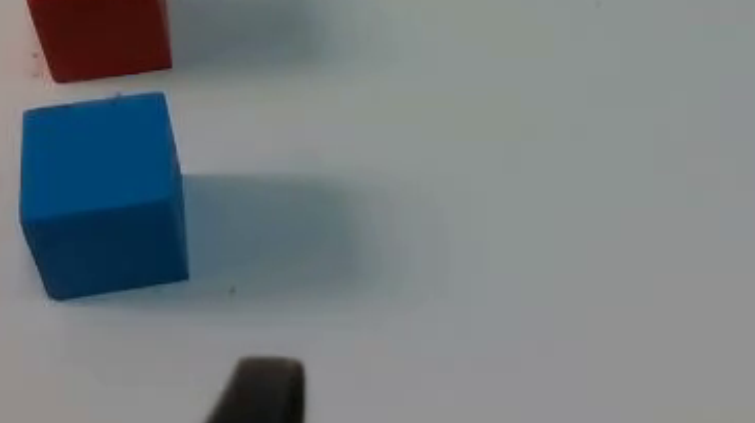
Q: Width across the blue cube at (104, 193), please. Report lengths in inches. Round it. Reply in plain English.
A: The real width of the blue cube at (104, 193) is roughly 2 in.
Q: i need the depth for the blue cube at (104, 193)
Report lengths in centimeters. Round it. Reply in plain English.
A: From the lens, the blue cube at (104, 193) is about 41 cm away.
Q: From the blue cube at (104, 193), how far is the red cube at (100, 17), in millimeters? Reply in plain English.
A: Measured in 3D, the distance from the blue cube at (104, 193) to the red cube at (100, 17) is 99 mm.
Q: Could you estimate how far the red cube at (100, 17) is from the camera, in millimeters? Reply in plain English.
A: In this image, the depth of the red cube at (100, 17) is roughly 486 mm.
